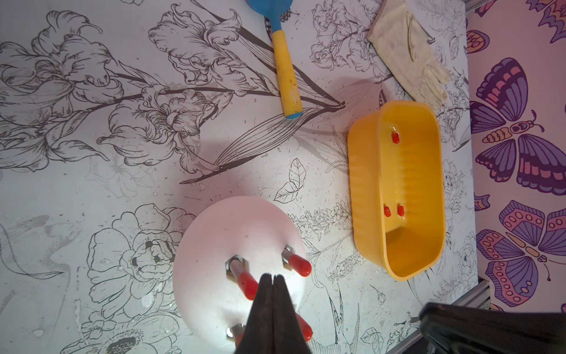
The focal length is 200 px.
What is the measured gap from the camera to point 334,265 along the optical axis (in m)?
0.32

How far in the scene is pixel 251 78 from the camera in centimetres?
25.7

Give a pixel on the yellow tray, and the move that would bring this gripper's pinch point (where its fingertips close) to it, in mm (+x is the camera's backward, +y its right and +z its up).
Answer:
(365,184), offset (-193, 133, 36)

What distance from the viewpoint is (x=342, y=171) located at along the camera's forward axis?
1.064 feet

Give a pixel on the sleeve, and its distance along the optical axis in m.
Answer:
(248, 281), 0.113 m

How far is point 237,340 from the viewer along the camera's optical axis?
0.13 m

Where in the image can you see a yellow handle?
[286, 70]

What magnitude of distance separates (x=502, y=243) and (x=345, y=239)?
0.55 m

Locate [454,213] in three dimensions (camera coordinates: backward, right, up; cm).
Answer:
(-49.1, 44.9, -9.2)

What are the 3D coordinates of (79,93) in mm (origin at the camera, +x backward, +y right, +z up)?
(-182, -178, 69)

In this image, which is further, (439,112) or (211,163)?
(439,112)

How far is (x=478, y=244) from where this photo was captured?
0.58 meters

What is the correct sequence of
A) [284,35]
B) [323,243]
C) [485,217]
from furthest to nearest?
[485,217], [323,243], [284,35]

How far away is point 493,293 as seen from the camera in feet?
1.84

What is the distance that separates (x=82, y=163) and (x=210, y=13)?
8.01 inches

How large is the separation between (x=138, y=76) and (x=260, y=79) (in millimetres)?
137

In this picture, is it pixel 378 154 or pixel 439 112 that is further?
pixel 439 112

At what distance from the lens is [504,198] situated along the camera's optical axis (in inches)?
20.84

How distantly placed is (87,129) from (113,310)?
0.536 feet

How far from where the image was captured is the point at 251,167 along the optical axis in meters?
0.26
